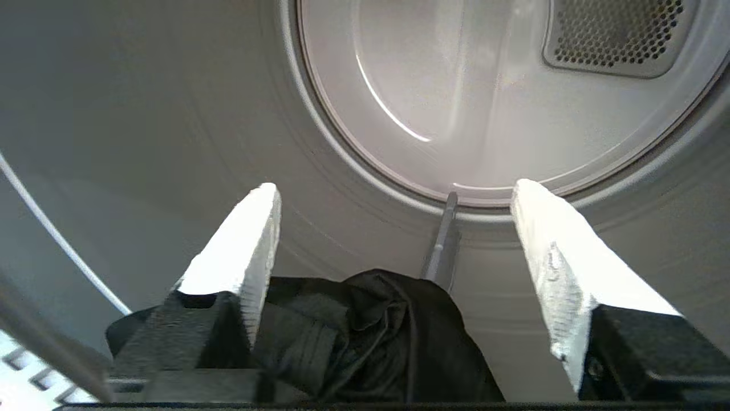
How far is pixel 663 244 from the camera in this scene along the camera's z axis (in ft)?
1.634

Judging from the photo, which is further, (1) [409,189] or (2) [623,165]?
(1) [409,189]

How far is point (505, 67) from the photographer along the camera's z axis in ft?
1.814

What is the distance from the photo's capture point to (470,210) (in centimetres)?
64.8

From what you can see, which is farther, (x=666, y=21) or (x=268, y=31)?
(x=268, y=31)

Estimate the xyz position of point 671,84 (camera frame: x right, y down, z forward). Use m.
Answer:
(0.374, -0.153, 0.451)

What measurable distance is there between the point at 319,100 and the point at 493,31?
295 mm

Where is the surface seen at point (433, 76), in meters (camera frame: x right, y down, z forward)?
(0.105, -0.216, 0.601)

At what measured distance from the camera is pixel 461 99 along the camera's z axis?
0.598 meters

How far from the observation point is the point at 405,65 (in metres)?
0.609

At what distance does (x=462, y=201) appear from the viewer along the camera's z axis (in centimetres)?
65.1

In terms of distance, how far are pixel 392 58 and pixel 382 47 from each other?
2.3 cm

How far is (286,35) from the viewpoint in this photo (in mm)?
588

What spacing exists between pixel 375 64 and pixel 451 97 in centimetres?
14.0

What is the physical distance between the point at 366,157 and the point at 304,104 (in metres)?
0.142

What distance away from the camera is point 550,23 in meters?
0.505

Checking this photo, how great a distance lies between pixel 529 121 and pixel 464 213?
184 mm

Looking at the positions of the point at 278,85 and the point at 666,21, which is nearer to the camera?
the point at 666,21

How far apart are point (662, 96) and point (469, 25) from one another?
271 millimetres

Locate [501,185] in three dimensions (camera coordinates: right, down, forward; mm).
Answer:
(223, -38, 618)

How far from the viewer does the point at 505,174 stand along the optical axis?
0.609 m
